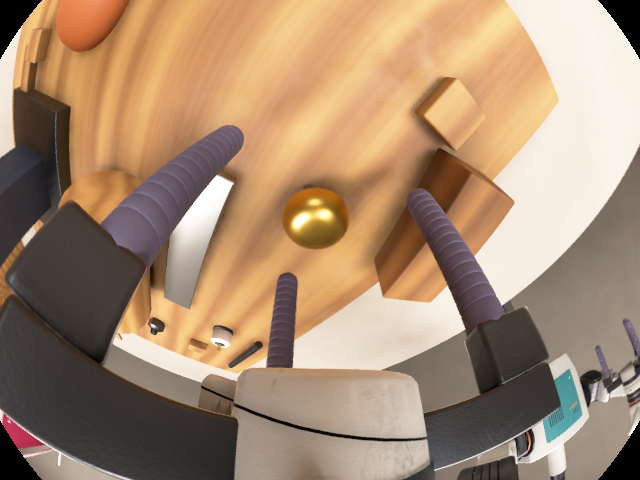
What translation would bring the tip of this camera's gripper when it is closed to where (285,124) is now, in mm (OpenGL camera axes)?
(-20, 62, 0)

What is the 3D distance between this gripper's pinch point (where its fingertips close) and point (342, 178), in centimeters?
4.7

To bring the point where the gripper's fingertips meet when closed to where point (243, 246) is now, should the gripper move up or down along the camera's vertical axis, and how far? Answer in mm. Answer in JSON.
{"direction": "down", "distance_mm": 26}

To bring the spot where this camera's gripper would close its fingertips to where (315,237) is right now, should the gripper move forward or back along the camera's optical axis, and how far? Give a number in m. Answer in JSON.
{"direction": "forward", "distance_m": 0.024}

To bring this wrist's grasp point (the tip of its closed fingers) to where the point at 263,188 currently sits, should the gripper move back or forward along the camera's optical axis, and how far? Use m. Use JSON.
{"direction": "forward", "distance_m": 0.034}

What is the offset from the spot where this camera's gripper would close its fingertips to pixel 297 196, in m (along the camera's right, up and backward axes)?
(-0.012, 0.012, -0.017)

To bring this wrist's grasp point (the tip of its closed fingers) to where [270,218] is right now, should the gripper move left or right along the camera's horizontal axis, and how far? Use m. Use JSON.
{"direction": "left", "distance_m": 0.040}

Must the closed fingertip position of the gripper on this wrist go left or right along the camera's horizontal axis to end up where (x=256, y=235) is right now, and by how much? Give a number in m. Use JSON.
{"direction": "left", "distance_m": 0.057}

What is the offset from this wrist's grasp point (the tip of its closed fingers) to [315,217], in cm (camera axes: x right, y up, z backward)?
(0.1, -0.4, -1.3)

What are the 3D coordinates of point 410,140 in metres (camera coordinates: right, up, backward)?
(0.068, 0.075, -0.146)

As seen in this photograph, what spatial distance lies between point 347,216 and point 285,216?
0.151 feet

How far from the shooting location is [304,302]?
0.921 ft

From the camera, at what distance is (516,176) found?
0.595ft

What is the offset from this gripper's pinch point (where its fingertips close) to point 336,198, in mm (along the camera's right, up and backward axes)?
(16, 11, -17)

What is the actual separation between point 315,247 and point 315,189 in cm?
4.5

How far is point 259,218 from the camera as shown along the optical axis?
0.633 feet

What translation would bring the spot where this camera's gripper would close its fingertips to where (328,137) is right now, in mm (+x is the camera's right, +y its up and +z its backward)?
(10, 54, -7)

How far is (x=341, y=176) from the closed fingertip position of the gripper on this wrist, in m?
0.046

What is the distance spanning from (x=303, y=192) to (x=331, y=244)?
0.046m

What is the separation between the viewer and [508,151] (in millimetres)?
141
